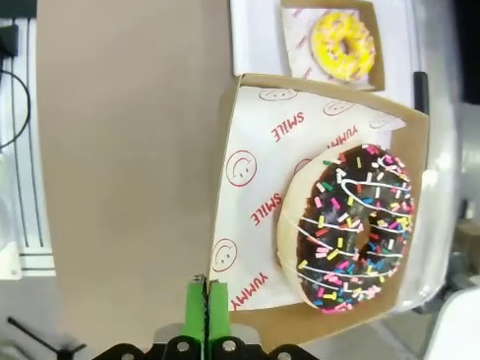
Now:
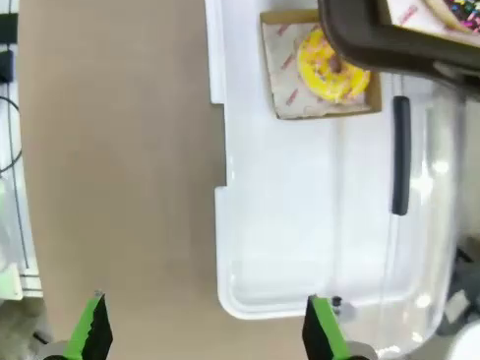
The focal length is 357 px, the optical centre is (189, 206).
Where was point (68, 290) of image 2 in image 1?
[82, 264]
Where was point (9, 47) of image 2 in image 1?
[14, 22]
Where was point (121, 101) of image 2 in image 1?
[144, 72]
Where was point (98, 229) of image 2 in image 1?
[117, 199]
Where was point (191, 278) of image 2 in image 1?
[208, 247]
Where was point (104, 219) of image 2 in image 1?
[123, 189]
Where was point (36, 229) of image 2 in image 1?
[50, 201]
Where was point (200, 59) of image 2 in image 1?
[221, 35]
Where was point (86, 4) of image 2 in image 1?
out of view
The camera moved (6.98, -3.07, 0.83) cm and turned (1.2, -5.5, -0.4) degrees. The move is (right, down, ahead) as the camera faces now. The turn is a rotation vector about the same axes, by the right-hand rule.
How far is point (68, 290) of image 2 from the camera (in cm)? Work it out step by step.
Same point in image 1: (82, 264)
Lens distortion: too large to triangulate
Depth by eye ≈ 48.5 cm
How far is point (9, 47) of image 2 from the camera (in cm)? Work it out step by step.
Same point in image 1: (14, 22)
Lens distortion: too large to triangulate
Depth by eye ≈ 53.3 cm
